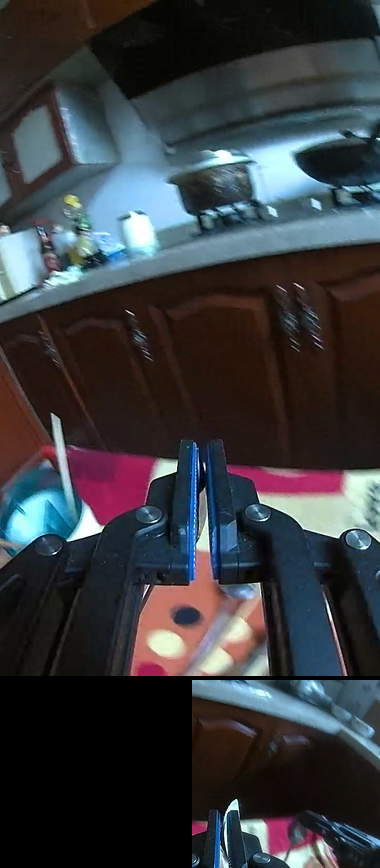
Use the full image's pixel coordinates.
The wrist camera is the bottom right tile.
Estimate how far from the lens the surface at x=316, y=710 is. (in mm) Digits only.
1168

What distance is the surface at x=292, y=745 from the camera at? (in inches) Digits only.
40.2

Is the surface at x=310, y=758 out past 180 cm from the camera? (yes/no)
no

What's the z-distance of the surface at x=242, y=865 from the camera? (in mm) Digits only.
75

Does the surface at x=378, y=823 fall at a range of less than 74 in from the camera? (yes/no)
yes

